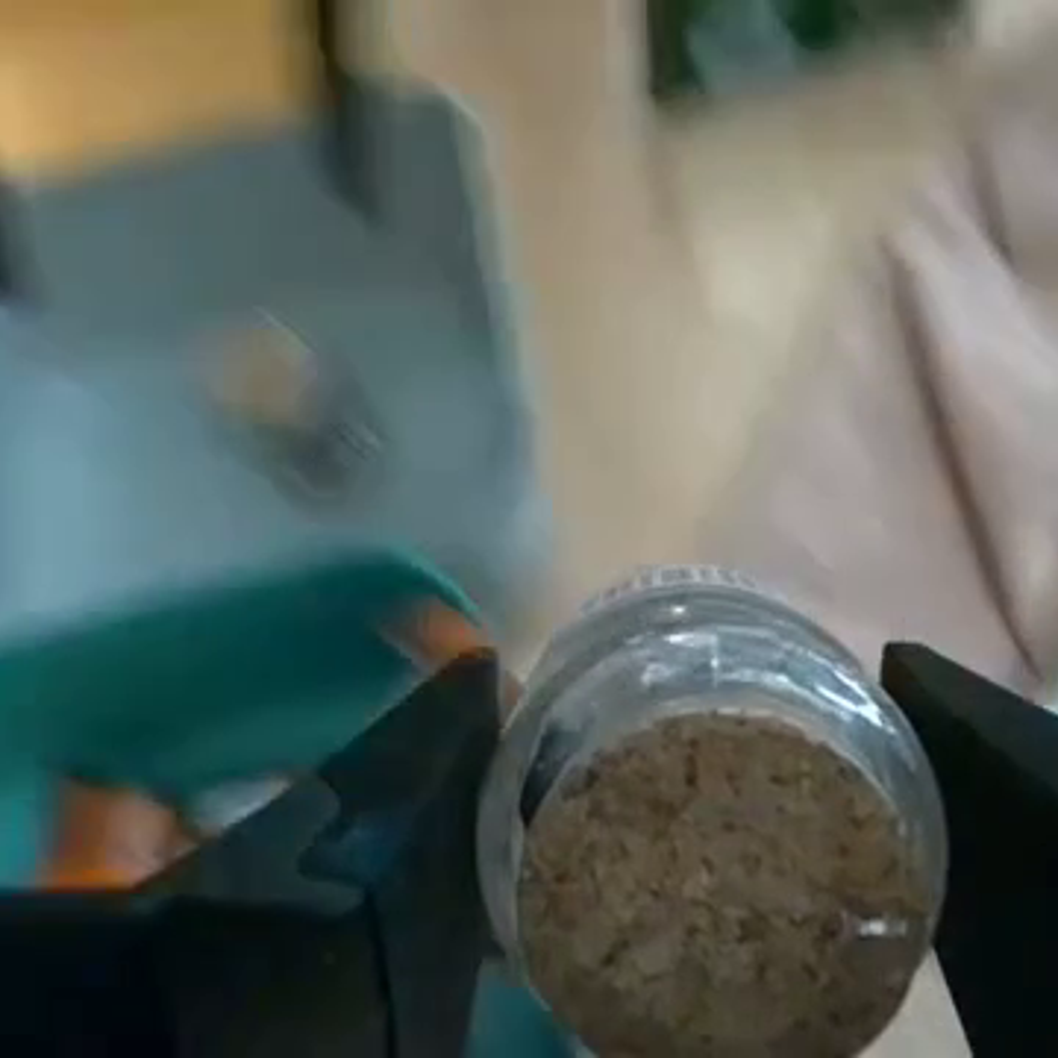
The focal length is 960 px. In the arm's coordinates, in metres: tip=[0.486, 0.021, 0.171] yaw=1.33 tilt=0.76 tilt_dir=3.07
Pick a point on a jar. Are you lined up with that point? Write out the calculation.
Jar: at (712, 821)
Spot straight below the gripper: (691, 690)
Error right in the image ≈ 0.003 m
Error up in the image ≈ -0.018 m
Image right, in the arm's axes = (cos(yaw), sin(yaw)) = (cos(1.33), sin(1.33)) = (0.238, 0.971)
Image up, in the arm's axes = (-sin(yaw), cos(yaw)) = (-0.971, 0.238)
Move = error right × image right + error up × image up = 0.003 × (0.238, 0.971) + (-0.018) × (-0.971, 0.238) = (0.018, -0.001) m
Target = tip + move = (0.486, 0.021) + (0.018, -0.001) = (0.504, 0.020) m
Length of the move = √(0.018² + (-0.001)²) = 0.018 m
Lined up (within 0.02 m)? 0.018 < 0.02, so yes
